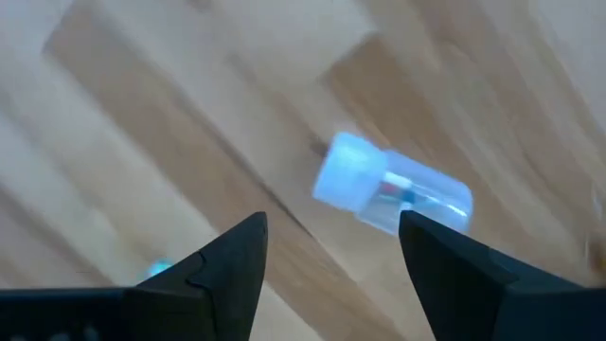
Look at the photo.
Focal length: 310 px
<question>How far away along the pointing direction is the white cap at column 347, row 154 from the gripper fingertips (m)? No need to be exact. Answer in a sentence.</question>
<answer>The fingertips would draw level with the white cap at column 347, row 154 after a forward move of 0.04 m.</answer>
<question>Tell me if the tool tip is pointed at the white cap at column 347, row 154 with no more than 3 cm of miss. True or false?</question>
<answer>True.</answer>
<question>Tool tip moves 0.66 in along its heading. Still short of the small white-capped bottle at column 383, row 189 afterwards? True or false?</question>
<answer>True.</answer>
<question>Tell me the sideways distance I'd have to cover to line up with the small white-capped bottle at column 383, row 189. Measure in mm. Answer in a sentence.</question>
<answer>The arm's lateral step to align the jaws with the small white-capped bottle at column 383, row 189 is 24 mm to the right.</answer>
